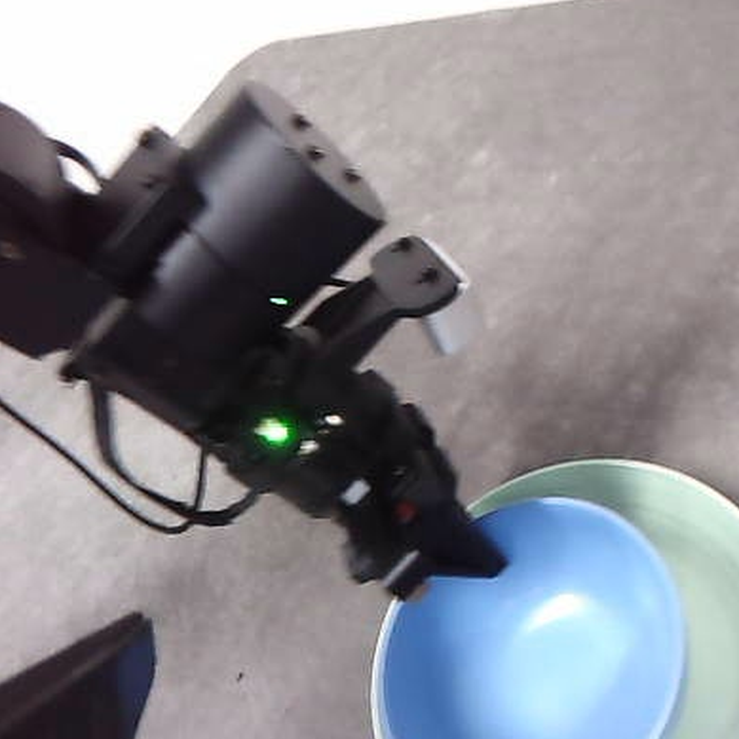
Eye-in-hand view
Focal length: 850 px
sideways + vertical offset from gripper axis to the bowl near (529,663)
28 millimeters right, 173 millimeters down
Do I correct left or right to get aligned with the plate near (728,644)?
Right
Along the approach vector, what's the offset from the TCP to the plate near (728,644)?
221 millimeters
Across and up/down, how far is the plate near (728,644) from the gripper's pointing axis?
117 millimeters right, 157 millimeters down
